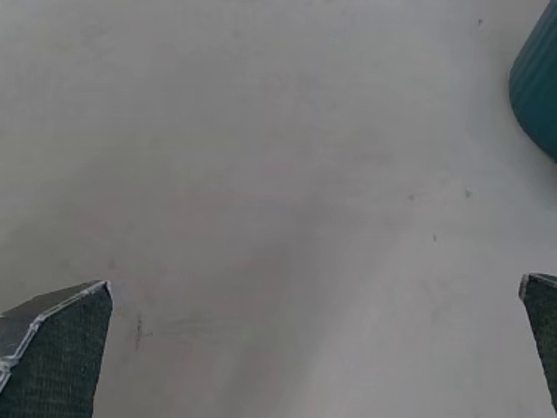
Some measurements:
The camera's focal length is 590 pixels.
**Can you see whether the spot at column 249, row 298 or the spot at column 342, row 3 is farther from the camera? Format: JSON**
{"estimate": "spot at column 342, row 3"}

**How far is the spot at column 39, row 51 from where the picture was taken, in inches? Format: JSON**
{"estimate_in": 7.3}

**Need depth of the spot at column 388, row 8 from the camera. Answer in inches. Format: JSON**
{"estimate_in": 9.0}

